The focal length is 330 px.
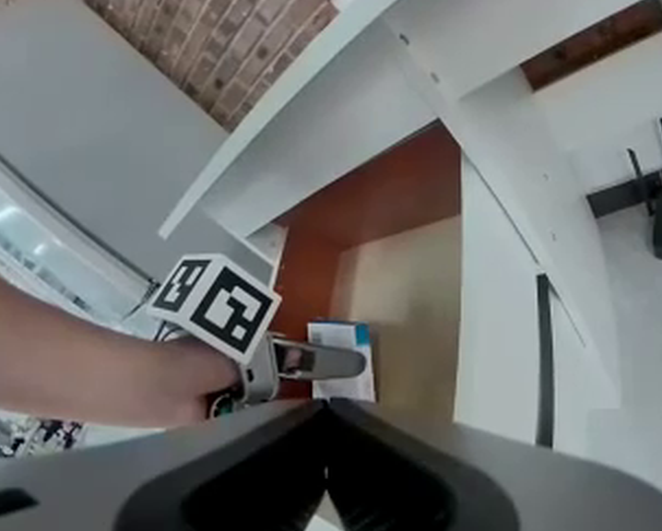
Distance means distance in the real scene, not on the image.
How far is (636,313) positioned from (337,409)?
81.9 cm

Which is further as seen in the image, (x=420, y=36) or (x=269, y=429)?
(x=420, y=36)

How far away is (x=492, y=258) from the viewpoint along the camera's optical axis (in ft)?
0.800

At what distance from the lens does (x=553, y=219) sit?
13.51 inches

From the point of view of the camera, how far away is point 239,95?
0.889 meters

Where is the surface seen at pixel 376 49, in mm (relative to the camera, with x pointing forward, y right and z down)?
(183, 29, -136)

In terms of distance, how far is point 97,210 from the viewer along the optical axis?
25.41 inches

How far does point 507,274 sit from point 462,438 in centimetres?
21.8

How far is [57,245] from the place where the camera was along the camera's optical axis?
609 mm

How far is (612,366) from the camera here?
49.0cm

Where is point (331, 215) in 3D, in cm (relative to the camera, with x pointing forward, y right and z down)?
(42.7, 0.0, -6.6)

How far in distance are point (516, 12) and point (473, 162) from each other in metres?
0.117

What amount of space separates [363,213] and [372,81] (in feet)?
0.697

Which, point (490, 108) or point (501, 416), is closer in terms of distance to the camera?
point (501, 416)

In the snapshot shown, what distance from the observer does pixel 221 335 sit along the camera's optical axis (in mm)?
230

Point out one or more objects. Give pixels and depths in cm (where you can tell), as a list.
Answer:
- drawer (392,282): 41.3 cm
- box (339,341)
- dark handle (542,346): 29.3 cm

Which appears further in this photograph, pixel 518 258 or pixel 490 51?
pixel 518 258

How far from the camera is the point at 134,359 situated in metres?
0.206
